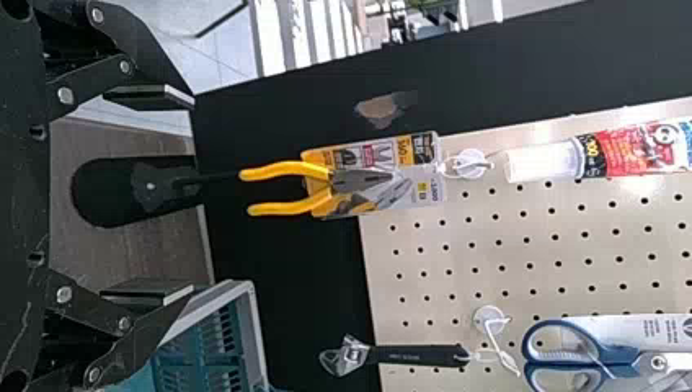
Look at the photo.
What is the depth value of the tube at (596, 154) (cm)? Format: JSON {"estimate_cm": 28.4}
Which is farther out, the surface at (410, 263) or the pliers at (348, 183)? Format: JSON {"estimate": "surface at (410, 263)"}
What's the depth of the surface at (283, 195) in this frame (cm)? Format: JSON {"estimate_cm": 52.4}
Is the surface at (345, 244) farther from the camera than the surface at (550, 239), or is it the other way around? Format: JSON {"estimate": "surface at (345, 244)"}
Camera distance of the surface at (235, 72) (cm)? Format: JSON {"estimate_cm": 208.2}
